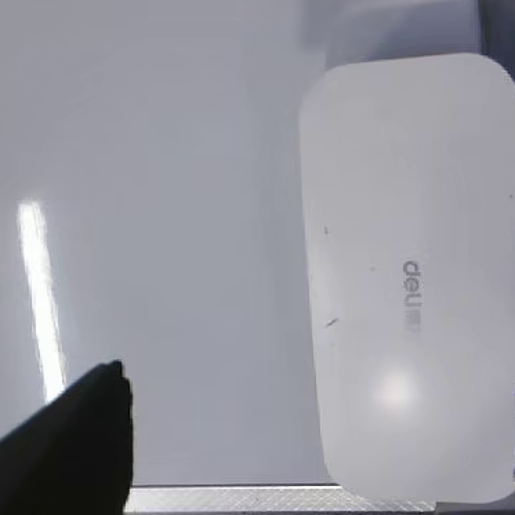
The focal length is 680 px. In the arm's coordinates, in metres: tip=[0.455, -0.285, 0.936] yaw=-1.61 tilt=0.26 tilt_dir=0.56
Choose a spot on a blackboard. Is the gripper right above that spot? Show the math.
Blackboard: at (91, 162)
Spot straight below the gripper: (356, 289)
Offset right in the image ≈ -0.097 m
Offset up in the image ≈ 0.034 m
Image right, in the arm's axes = (cos(yaw), sin(yaw)) = (cos(-1.61), sin(-1.61)) = (-0.039, -0.999)
Image up, in the arm's axes = (-sin(yaw), cos(yaw)) = (0.999, -0.039)
Move = offset right × image right + offset up × image up = -0.097 × (-0.039, -0.999) + 0.034 × (0.999, -0.039) = (0.038, 0.096) m
Goal = tip + move = (0.455, -0.285) + (0.038, 0.096) = (0.493, -0.189) m
Distance to move = √(0.038² + 0.096²) = 0.103 m
Lined up (within 0.02 m)? 0.103 ≥ 0.02, so no
